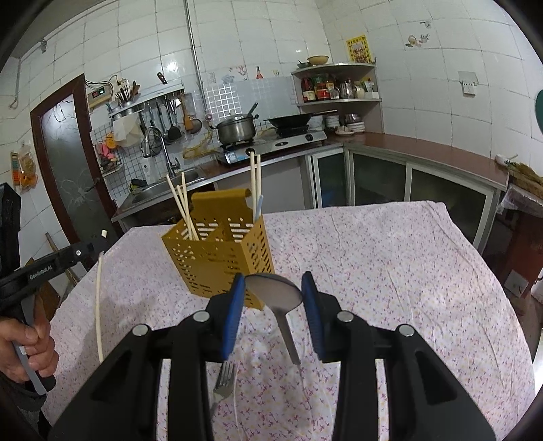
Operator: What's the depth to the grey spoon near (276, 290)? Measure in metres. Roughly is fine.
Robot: 0.12
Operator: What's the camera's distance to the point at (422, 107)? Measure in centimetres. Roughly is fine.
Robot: 108
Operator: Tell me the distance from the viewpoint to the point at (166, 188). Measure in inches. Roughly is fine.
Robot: 43
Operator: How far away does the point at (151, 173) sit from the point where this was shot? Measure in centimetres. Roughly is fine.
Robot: 134
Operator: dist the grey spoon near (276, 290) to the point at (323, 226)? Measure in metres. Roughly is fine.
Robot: 0.38
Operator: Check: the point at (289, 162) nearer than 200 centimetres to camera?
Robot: yep
